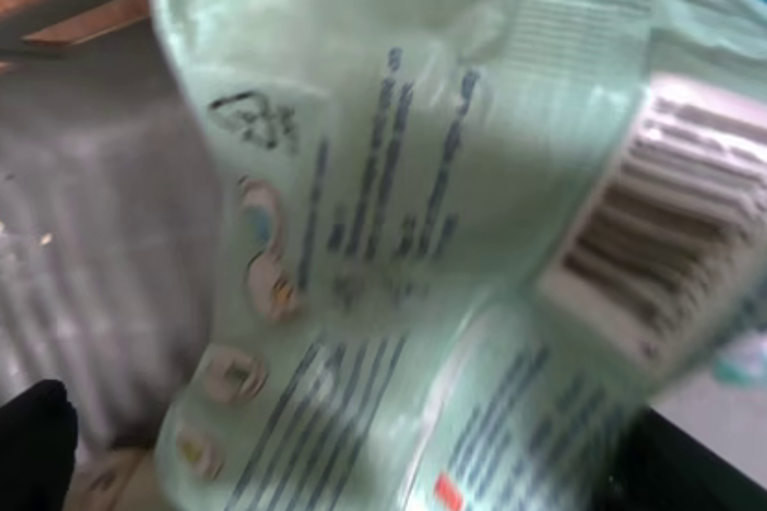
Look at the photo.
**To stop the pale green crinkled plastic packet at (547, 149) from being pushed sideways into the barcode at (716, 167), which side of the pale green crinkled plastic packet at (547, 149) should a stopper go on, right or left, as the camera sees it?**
right

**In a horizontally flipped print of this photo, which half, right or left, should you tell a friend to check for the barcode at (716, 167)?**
left

